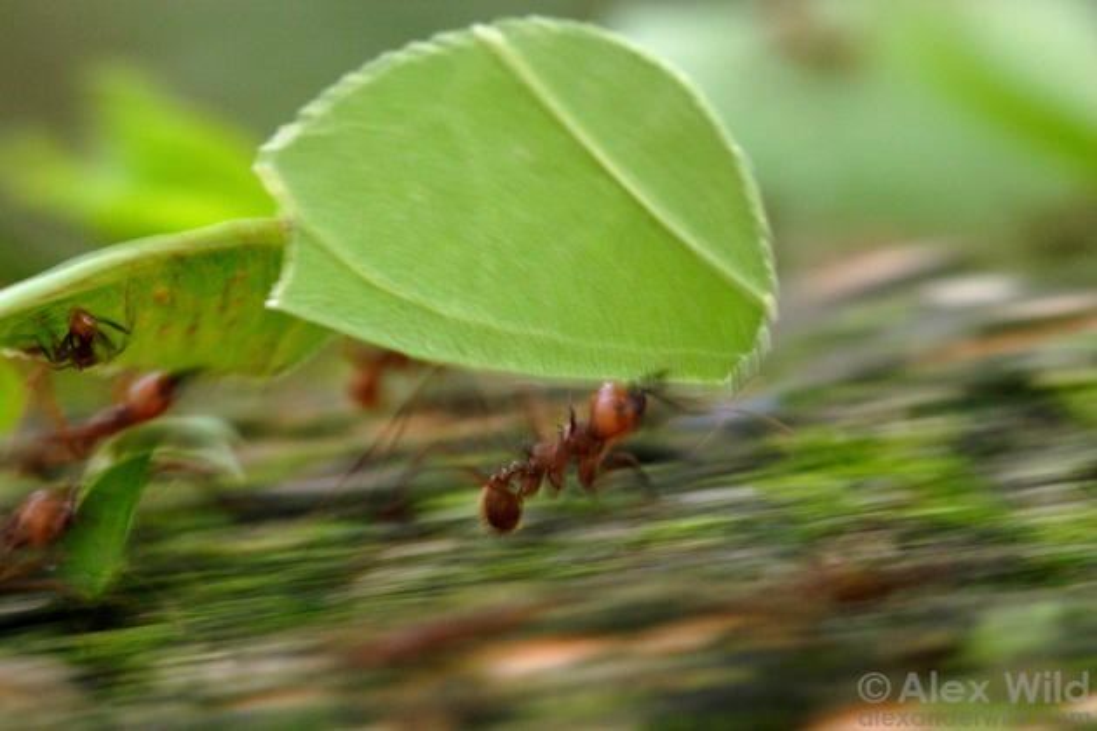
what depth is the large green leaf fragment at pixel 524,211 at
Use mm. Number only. 86
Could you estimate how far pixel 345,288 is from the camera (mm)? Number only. 84
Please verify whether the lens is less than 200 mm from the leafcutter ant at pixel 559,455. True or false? true
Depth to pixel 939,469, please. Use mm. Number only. 92
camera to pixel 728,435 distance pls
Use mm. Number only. 103
